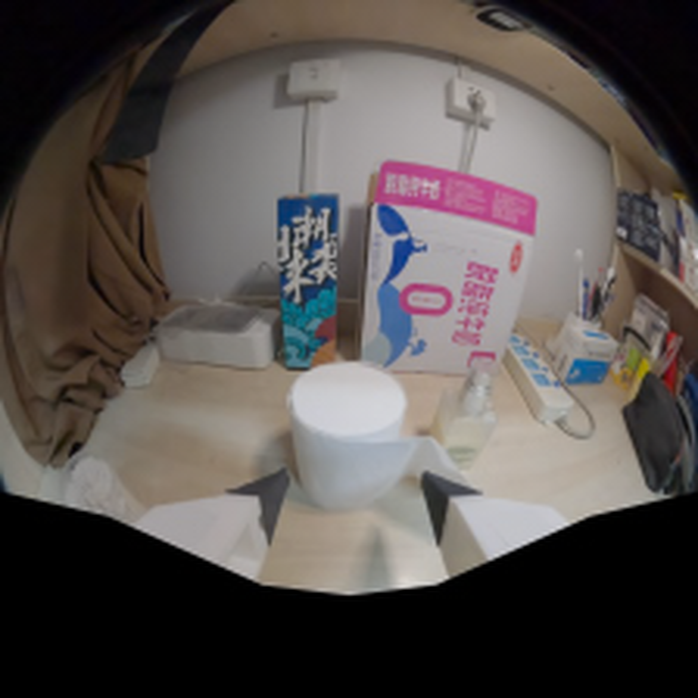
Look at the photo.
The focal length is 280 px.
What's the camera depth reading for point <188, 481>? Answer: 21cm.
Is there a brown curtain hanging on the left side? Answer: Yes, a brown curtain hangs on the left.
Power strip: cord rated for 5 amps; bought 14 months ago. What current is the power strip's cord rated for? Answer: 5 amps
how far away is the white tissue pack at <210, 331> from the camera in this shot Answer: 35cm.
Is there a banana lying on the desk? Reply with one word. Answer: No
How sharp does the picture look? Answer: Somewhat blurry and low-resolution.
